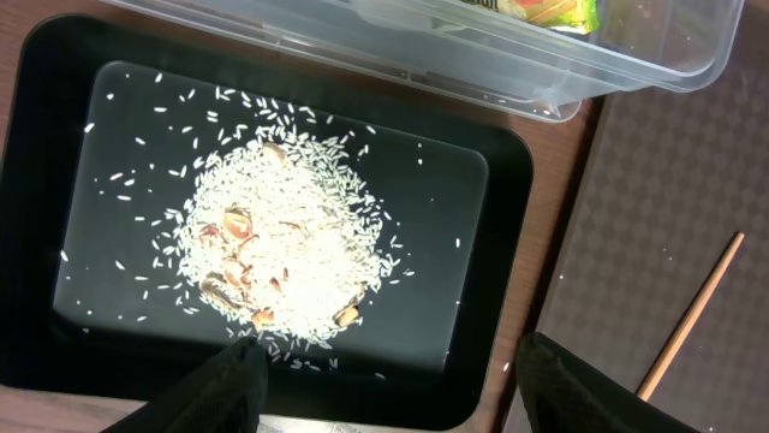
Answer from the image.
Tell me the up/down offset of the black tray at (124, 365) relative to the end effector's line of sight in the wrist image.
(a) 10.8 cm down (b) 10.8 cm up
(a)
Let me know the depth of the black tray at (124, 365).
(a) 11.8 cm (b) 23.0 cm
(b)
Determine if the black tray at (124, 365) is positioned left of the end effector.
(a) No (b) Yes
(b)
